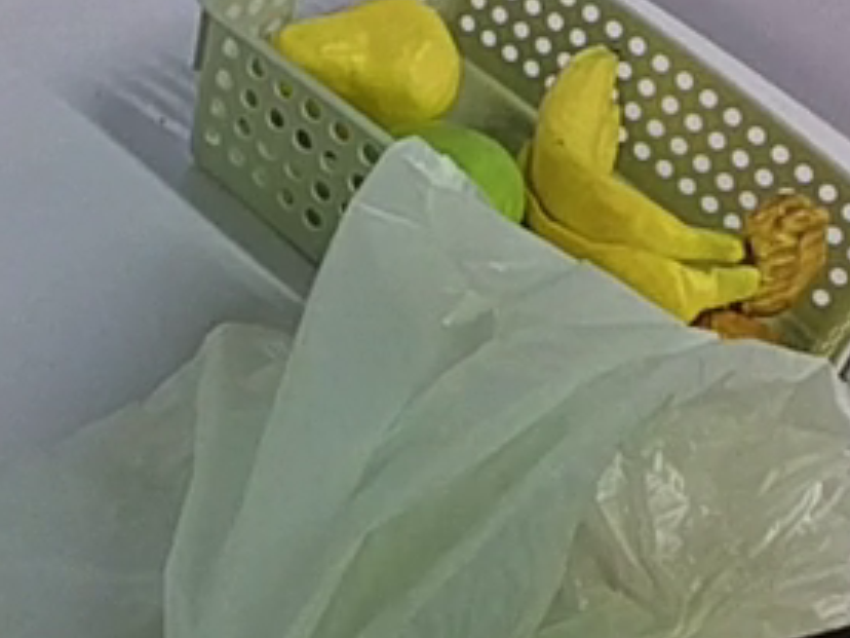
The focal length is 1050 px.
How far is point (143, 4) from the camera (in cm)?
52.5
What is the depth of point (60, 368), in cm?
37.1
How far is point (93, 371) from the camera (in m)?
0.38
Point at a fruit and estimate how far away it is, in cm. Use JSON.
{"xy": [383, 53], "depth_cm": 43.0}
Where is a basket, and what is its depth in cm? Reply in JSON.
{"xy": [281, 143], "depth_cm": 40.7}
